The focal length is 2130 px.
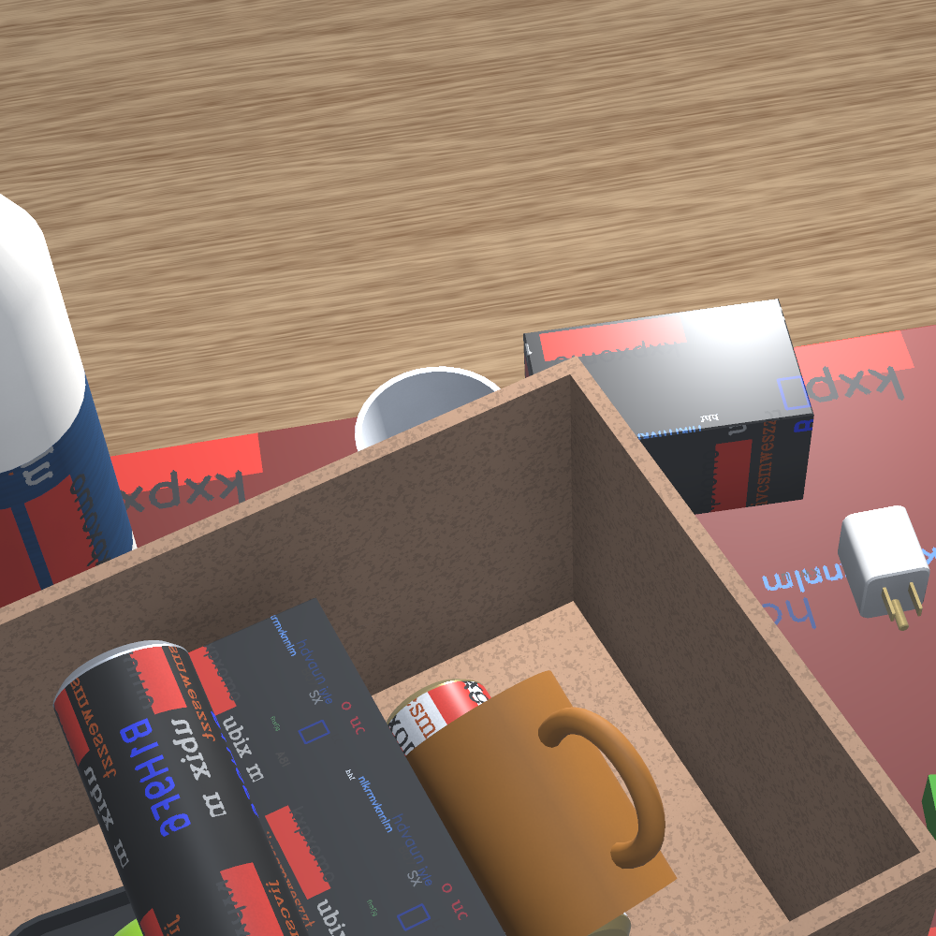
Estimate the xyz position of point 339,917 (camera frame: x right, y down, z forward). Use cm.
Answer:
(-4.7, 16.3, 77.1)

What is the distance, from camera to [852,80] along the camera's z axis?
2207 mm

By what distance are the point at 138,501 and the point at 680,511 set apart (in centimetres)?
33.5

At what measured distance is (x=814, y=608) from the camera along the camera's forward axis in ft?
3.260

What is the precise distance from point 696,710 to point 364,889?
18.6cm

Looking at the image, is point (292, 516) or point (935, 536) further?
point (935, 536)

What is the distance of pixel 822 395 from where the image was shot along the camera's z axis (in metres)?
1.070

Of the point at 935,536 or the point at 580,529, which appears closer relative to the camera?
the point at 580,529

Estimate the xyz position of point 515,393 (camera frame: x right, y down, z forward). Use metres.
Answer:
(0.019, -0.030, 0.861)

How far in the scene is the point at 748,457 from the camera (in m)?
0.997

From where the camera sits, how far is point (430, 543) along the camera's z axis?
0.906m

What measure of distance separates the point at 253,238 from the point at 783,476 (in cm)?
117.9

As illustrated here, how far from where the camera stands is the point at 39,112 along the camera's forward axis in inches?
87.99

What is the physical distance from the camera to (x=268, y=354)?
6.623 ft

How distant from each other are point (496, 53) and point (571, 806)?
1572mm

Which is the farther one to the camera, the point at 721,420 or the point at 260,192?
the point at 260,192

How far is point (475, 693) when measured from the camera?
91.7cm

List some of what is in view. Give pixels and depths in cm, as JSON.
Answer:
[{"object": "mug", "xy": [547, 810], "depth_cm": 78.7}]
